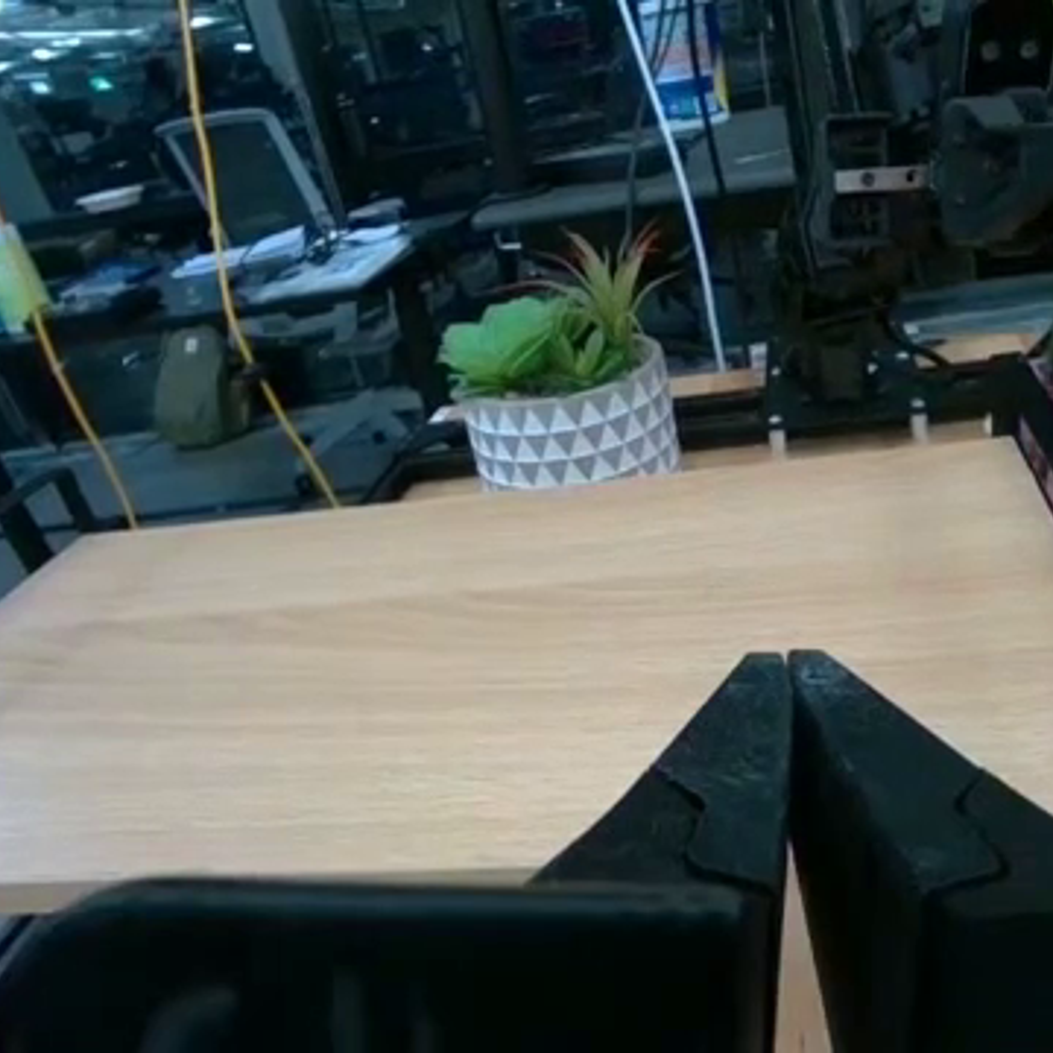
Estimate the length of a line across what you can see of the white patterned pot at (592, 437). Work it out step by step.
Physical span: about 12.7 cm
Edges: (468, 436), (670, 402)
Span in pixels = sqrt((670 - 468)^2 + (436 - 402)^2) = 205 px
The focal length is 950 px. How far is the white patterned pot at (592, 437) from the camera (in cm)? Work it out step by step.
Depth = focal length * physical span / span in pixels = 950 * 12.7 / 205 = 58.9 cm
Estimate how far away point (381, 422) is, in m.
3.11
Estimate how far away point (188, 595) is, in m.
0.36
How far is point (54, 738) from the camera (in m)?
0.29
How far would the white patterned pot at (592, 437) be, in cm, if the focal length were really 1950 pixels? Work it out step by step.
Depth = focal length * physical span / span in pixels = 1950 * 12.7 / 205 = 120.8 cm
